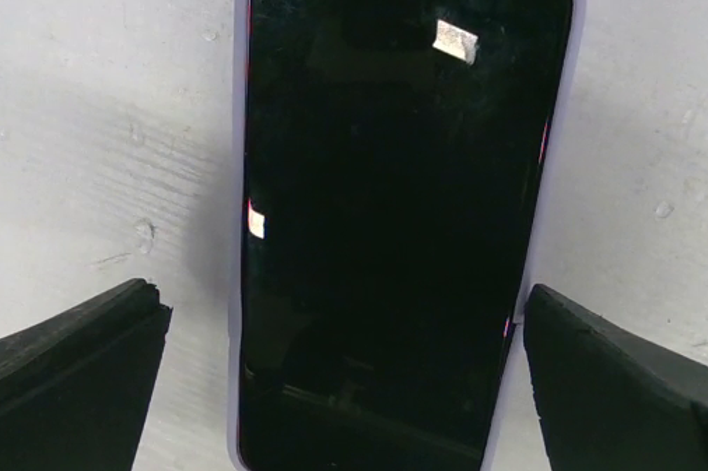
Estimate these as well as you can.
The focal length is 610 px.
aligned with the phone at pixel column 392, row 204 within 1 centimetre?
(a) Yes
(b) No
b
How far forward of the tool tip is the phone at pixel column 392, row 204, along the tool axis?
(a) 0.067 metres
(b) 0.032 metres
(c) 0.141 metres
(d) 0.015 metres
d
